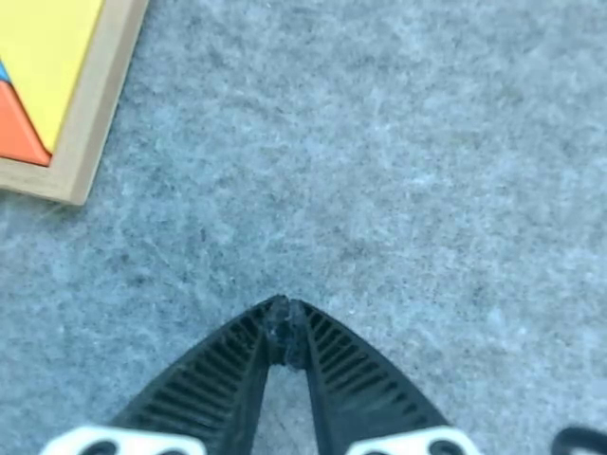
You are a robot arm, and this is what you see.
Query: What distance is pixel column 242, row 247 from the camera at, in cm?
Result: 13.9
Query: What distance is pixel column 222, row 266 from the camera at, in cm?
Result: 13.9
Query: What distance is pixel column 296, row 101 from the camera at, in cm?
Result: 14.6
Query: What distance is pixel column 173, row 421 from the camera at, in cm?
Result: 8.2
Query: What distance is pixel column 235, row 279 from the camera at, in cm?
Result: 13.8
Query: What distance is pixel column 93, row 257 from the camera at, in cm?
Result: 14.2
